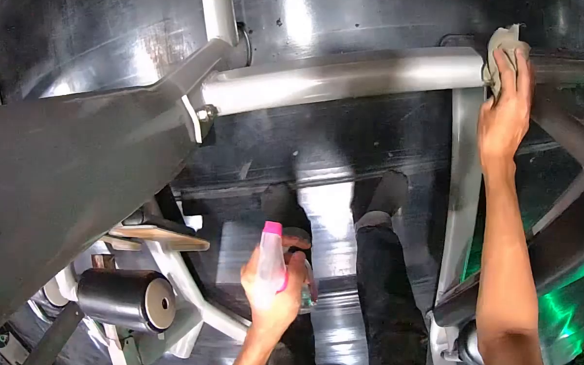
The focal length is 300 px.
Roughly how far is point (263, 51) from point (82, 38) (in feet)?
2.00

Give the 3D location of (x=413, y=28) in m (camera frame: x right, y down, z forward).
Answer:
(0.297, -0.381, 0.628)

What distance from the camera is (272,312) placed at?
29.8cm

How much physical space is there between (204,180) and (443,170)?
2.317 ft

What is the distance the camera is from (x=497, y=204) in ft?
1.00

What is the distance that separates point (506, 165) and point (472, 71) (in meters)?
0.16

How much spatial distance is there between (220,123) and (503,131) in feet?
2.21

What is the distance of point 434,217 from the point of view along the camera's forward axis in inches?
34.34

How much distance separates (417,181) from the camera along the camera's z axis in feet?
2.67

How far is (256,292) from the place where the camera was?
290mm

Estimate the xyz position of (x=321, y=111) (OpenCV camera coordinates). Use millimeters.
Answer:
(77, -184, 759)

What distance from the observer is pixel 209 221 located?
0.95 metres

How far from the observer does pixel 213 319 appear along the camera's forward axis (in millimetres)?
1107

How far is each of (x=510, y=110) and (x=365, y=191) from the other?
575 millimetres

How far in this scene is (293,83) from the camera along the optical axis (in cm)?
37.2

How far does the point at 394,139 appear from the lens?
773 mm

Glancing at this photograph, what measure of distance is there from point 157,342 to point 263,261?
744 millimetres

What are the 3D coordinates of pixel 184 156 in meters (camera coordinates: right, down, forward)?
(-0.138, -0.031, 0.365)
